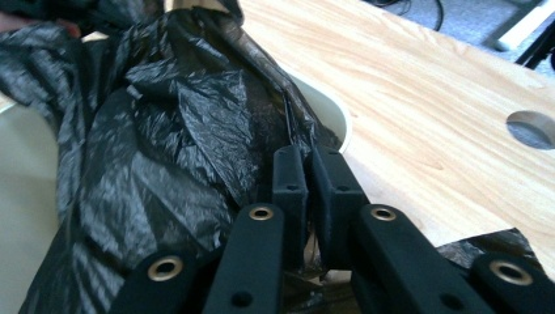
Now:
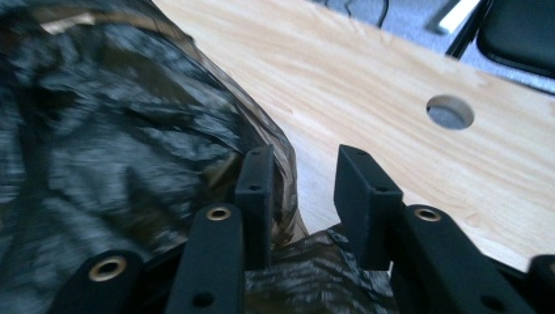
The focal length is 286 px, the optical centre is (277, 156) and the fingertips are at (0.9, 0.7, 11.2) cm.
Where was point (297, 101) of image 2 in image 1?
[363, 107]
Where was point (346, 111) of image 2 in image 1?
[415, 121]
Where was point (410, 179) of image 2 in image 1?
[488, 199]
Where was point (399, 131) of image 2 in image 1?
[475, 145]
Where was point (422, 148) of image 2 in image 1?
[502, 166]
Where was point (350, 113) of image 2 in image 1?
[419, 122]
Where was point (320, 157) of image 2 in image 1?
[387, 166]
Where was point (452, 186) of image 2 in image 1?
[538, 210]
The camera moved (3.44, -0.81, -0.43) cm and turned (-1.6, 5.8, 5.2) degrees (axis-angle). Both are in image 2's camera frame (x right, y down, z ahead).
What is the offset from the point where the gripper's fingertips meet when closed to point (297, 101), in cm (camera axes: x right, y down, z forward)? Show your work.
Match in image 1: (363, 107)
Lens distortion: small
Without the rotation = (363, 107) rotated by (1.6, -5.8, -5.2) degrees = (328, 94)
Disparity in x = 328 - 297 = 31 px
Pixels from centre = 328 - 277 = 51 px
Depth = (focal length × move right - pixels from centre × move ahead) / disparity = (286 × 3.44 - 51 × (-0.43)) / 31 = (983.84 - (-21.93)) / 31 = 1005.77 / 31 = 32.4 cm
Right of the camera = (x - centre x) × depth / focal length = (297 - 277) × 32.4 / 286 = 2.3 cm
Down from the camera = (y - centre y) × depth / focal length = (101 - 156) × 32.4 / 286 = -6.2 cm
From the fingertips = (right, down, depth) - fingertips = (2.3, -6.2, 32.4) - (0.9, 0.7, 11.2) = (1.4, -6.9, 21.2) cm
Between the fingers? no
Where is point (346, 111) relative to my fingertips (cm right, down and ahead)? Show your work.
Match in image 1: (415, 121)
Lens distortion: small
Without the rotation = (415, 121) rotated by (1.6, -5.8, -5.2) degrees = (378, 104)
Disparity in x = 378 - 346 = 32 px
Pixels from centre = 378 - 277 = 101 px
Depth = (focal length × move right - pixels from centre × move ahead) / disparity = (286 × 3.44 - 101 × (-0.43)) / 32 = (983.84 - (-43.43)) / 32 = 1027.27 / 32 = 32.1 cm
Right of the camera = (x - centre x) × depth / focal length = (346 - 277) × 32.1 / 286 = 7.7 cm
Down from the camera = (y - centre y) × depth / focal length = (111 - 156) × 32.1 / 286 = -5.1 cm
From the fingertips = (right, down, depth) - fingertips = (7.7, -5.1, 32.1) - (0.9, 0.7, 11.2) = (6.8, -5.8, 20.9) cm
Between the fingers? no
